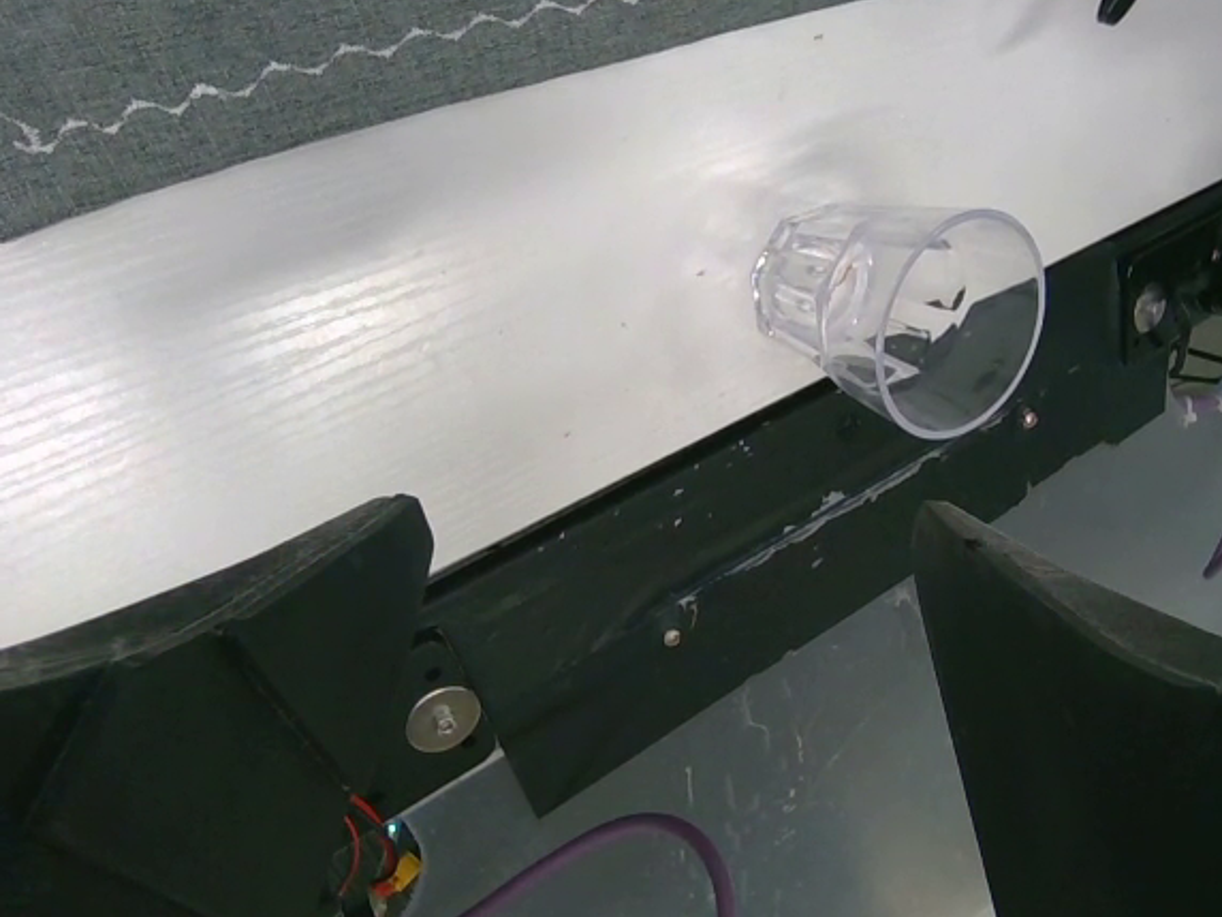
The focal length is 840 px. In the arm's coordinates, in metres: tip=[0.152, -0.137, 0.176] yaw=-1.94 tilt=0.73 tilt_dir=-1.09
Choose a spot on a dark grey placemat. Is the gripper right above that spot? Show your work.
Dark grey placemat: at (186, 39)
Spot straight below the gripper: (436, 316)
Offset right in the image: about -0.060 m
Offset up in the image: about 0.085 m
Image right, in the arm's axes = (cos(yaw), sin(yaw)) = (cos(-1.94), sin(-1.94)) = (-0.361, -0.933)
Image up, in the arm's axes = (-sin(yaw), cos(yaw)) = (0.933, -0.361)
Move = offset right * image right + offset up * image up = -0.060 * (-0.361, -0.933) + 0.085 * (0.933, -0.361) = (0.101, 0.025) m
Target = tip + move = (0.152, -0.137) + (0.101, 0.025) = (0.253, -0.112) m
Distance to move = sqrt(0.101^2 + 0.025^2) = 0.104 m
Lined up (within 0.02 m)? 0.104 >= 0.02, so no
